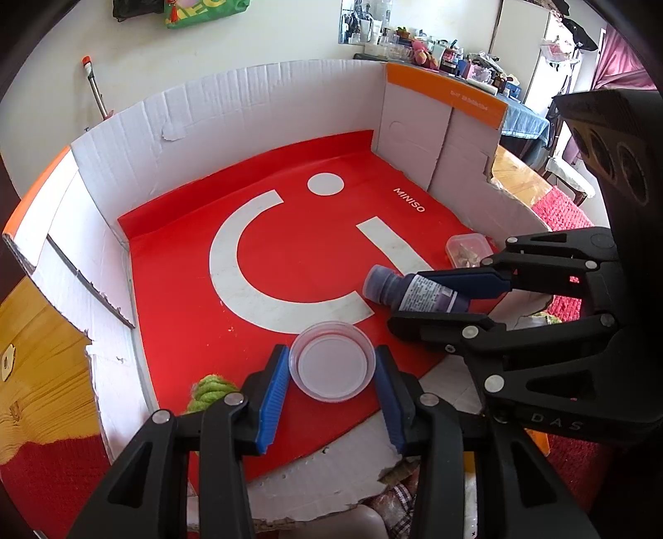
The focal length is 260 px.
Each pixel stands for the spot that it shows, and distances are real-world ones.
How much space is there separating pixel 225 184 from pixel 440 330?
190 mm

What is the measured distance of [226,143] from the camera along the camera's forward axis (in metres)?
0.16

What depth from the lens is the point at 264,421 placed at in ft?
0.24

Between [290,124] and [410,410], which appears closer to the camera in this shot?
[410,410]

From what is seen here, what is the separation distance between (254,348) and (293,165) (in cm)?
16.1

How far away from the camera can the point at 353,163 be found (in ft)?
0.75

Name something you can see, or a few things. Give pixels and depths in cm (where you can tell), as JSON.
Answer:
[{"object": "small clear square tub", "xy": [466, 248]}, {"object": "dark purple bottle", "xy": [414, 290], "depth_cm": 12.9}, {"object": "clear round container", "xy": [332, 363]}, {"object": "cardboard box", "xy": [249, 107], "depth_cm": 14.8}]

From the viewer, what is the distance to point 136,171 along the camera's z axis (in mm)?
133

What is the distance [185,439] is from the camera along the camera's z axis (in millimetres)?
62

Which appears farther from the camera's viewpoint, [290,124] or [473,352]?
[290,124]

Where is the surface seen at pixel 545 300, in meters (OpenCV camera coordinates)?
(0.136, 0.011, 0.116)

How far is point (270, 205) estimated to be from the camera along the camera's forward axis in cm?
19.1

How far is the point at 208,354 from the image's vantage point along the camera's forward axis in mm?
129

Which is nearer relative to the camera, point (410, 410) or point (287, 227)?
point (410, 410)

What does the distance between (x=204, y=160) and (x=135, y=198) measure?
64 millimetres

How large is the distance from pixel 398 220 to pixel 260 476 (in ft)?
0.65

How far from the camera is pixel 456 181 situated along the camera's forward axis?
201mm

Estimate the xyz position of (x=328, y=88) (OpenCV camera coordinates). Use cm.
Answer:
(-0.2, -15.9, 16.0)
